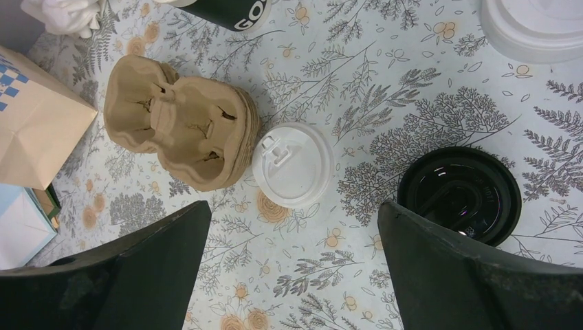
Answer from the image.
More than 10cm wide: is that true of the white lid at (292, 154)?
no
Depth to the white lid at (292, 154), please. (in centimeters) Roughly is fine.
30cm
